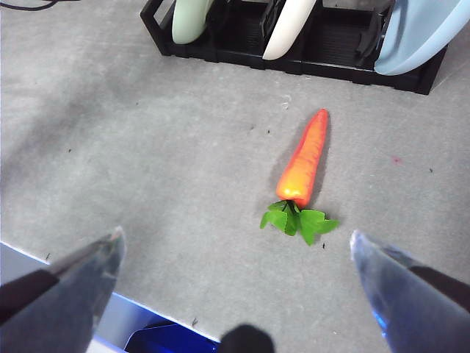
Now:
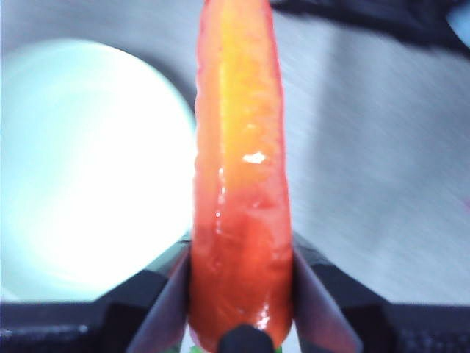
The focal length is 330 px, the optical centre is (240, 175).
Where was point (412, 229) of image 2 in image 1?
[359, 173]
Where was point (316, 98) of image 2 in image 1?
[301, 109]
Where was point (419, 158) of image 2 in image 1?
[362, 136]
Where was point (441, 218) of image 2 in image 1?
[377, 166]
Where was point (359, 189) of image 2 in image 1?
[327, 154]
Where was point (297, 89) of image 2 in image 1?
[291, 105]
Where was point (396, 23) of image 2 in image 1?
[342, 68]
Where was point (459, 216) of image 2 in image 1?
[387, 165]
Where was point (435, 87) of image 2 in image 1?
[369, 100]
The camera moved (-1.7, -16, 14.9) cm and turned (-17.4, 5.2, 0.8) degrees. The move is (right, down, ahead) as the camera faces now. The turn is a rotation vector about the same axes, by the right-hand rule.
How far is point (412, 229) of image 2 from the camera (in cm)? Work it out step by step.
In image 1: (359, 173)
Lens distortion: small
Corrected for the turn = (359, 173) rotated by (17.4, -5.2, -0.8) degrees = (330, 69)
Disparity in y = 69 - 229 = -160 px
Pixels from centre = 69 - 175 = -106 px
Depth = (focal length * move down - pixels from centre * move ahead) / disparity = (330 * (-16) - (-106) * 14.9) / (-160) = (-5280 - (-1579.4)) / (-160) = -3700.6 / (-160) = 23.1 cm
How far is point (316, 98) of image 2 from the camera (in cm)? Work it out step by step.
In image 1: (301, 109)
Lens distortion: small
Corrected for the turn = (301, 109) rotated by (17.4, -5.2, -0.8) degrees = (274, -5)
Disparity in y = -5 - 98 = -103 px
Pixels from centre = -5 - 175 = -180 px
Depth = (focal length * move down - pixels from centre * move ahead) / disparity = (330 * (-16) - (-180) * 14.9) / (-103) = (-5280 - (-2682)) / (-103) = -2598 / (-103) = 25.2 cm
